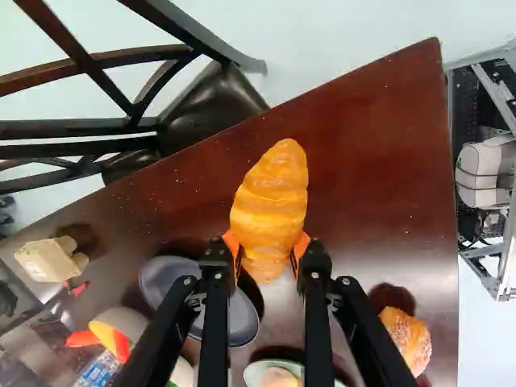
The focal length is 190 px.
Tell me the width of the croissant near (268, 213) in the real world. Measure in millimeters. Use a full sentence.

Width-wise, the croissant near (268, 213) comes in at 54 mm.

